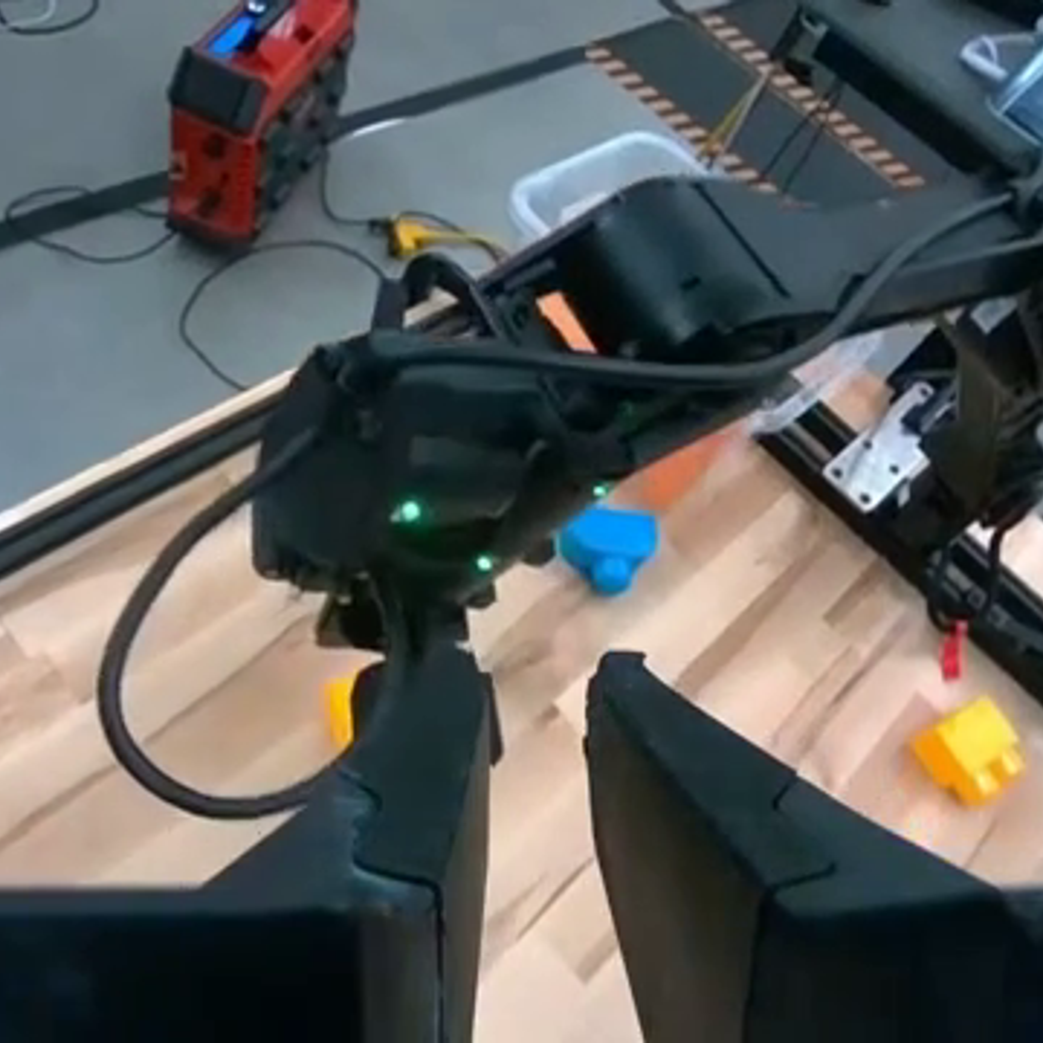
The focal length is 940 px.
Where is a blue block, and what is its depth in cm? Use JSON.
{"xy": [609, 537], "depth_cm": 66.9}
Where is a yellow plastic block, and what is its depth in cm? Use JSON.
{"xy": [972, 757], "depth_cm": 65.0}
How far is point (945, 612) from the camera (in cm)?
74.8
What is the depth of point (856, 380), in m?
0.866
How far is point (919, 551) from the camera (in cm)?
75.6
